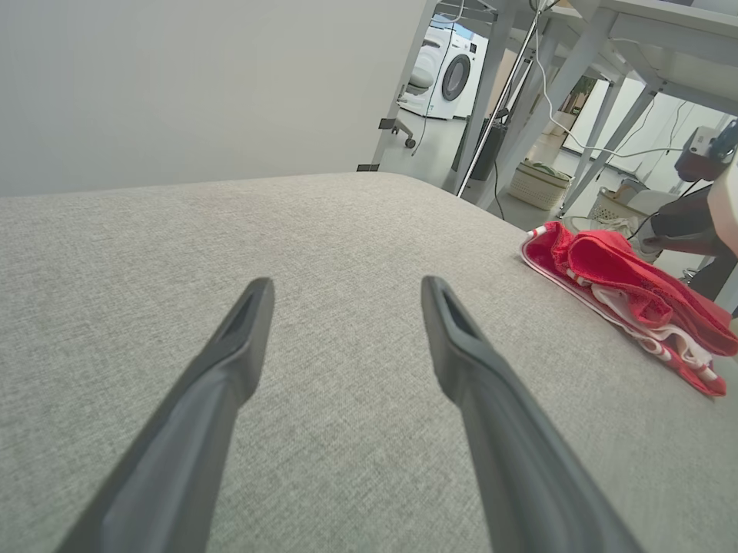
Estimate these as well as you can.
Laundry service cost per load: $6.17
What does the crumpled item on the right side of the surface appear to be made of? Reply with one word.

Fabric

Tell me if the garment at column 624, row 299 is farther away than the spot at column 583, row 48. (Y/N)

N

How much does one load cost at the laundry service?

One load costs $6.17.

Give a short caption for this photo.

Gripper's view across a grey work surface

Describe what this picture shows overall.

A pair of dark gripper fingers points forward over a pale grey, textured surface with a light panel behind it. Some folded red and white fabric lies on the right. In the background there are grey metal frames, cables, baskets and a white front-loading machine.

